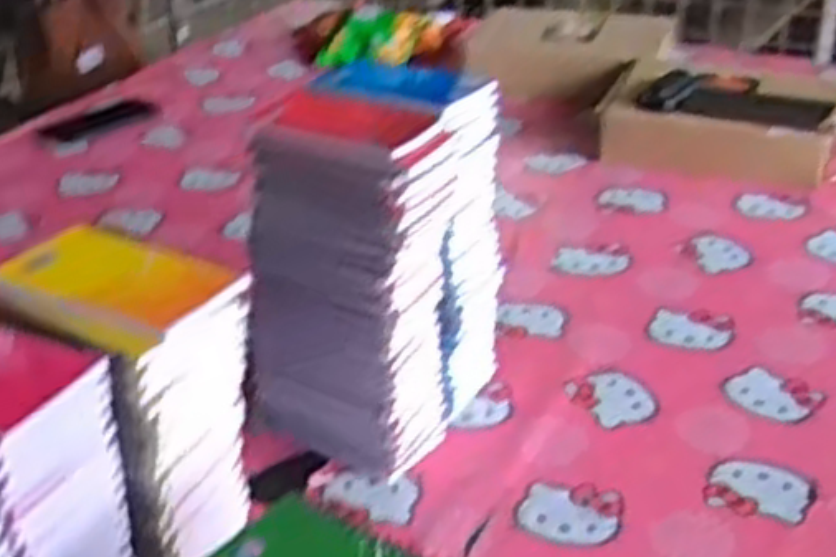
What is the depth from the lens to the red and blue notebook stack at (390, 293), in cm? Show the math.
Opposite edges: (374, 64), (374, 477)
Actual size parallel to the image plane ≈ 34.4 cm
Apparent size = 477 - 64 = 413 px
Focal length ≈ 1180 px
Distance = focal length * actual size / apparent size = 1180 * 34.4 / 413 = 98.3 cm
